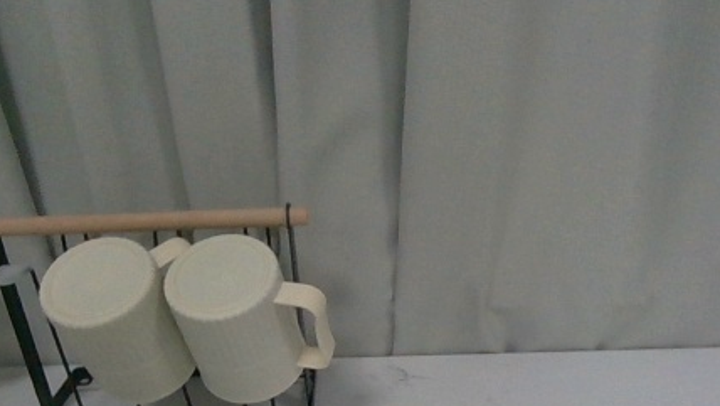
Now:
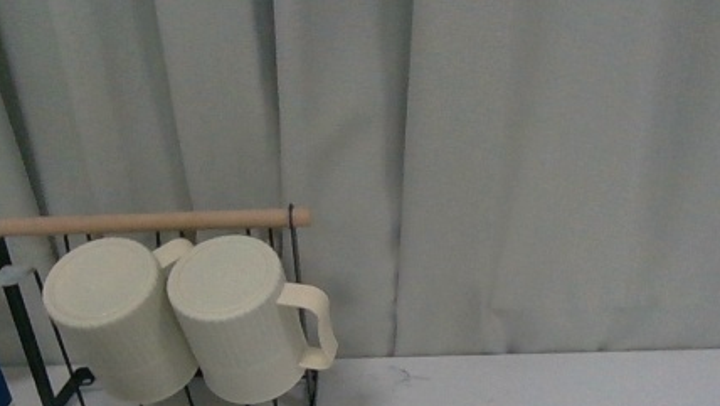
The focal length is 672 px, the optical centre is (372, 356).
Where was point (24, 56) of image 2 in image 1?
[20, 56]
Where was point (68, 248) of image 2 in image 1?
[65, 248]
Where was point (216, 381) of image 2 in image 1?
[213, 381]
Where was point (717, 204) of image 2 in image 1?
[715, 202]
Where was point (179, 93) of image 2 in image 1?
[175, 92]
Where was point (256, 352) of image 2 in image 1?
[253, 352]
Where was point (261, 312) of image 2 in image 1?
[258, 311]
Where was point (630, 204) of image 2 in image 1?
[628, 202]
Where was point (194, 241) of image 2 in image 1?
[191, 241]
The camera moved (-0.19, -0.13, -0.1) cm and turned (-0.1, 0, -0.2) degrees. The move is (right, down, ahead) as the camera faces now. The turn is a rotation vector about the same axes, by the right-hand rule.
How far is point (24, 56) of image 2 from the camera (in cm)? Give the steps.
In image 1: (20, 56)
Lens distortion: small
With the camera's turn undone = (20, 56) rotated by (0.1, 0, 0.2) degrees = (21, 53)
Shift in x = 21 − 24 = -3 px, too small to triangulate
Depth by eye ≈ 48.8 cm
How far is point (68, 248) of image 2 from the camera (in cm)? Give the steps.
In image 1: (65, 248)
Lens distortion: small
With the camera's turn undone = (65, 248) rotated by (0.1, 0, 0.2) degrees = (65, 246)
Shift in x = 65 − 68 = -3 px, too small to triangulate
Depth by eye ≈ 50.9 cm
